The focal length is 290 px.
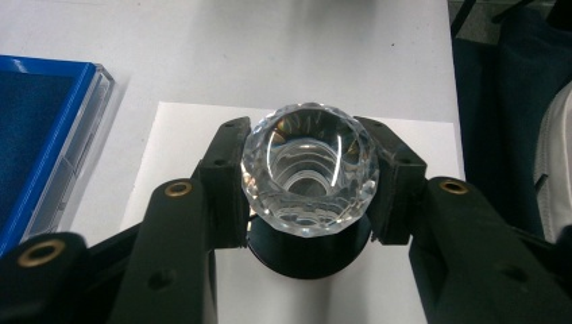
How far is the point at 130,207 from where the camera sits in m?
0.133

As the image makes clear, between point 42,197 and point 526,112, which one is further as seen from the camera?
point 526,112

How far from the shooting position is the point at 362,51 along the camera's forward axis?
16.1cm

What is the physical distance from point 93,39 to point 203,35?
6.5 cm

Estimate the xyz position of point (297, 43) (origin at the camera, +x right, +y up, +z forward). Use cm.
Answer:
(0.6, 6.7, 16.4)

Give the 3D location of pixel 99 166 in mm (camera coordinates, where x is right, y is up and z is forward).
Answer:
(-91, -2, 141)

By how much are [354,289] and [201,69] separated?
0.436ft

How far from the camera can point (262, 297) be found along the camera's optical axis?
0.118 meters

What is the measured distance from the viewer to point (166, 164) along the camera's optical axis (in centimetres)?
14.0

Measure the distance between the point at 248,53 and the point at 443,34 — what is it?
0.110 metres

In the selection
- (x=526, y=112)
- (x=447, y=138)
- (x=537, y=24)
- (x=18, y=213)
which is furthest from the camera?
(x=537, y=24)

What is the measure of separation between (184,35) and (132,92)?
4.5cm

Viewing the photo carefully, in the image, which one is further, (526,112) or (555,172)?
(526,112)

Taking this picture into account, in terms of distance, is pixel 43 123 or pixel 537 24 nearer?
pixel 43 123

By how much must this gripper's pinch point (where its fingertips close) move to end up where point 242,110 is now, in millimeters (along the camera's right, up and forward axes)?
(-27, 22, 42)

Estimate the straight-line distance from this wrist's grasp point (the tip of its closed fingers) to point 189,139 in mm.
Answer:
65

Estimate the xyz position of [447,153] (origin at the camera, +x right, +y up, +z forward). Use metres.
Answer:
(0.076, 0.004, 0.139)

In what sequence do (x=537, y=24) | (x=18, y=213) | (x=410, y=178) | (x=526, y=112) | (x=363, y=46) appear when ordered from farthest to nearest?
1. (x=537, y=24)
2. (x=526, y=112)
3. (x=363, y=46)
4. (x=18, y=213)
5. (x=410, y=178)

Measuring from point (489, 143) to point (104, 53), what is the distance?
0.250 metres

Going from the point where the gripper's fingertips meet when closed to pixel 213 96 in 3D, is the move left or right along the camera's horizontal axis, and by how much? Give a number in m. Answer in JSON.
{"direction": "left", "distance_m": 0.043}

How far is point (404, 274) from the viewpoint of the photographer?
120 millimetres

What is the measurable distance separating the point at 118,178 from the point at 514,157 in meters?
0.227

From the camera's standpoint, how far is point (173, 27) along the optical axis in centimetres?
17.2

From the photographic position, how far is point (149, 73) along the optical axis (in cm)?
16.0

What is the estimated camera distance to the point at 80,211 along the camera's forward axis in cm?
13.3

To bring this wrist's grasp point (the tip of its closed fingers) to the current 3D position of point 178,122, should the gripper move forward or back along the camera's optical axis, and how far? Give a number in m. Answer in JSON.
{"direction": "forward", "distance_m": 0.041}

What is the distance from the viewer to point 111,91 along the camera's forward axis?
0.156m
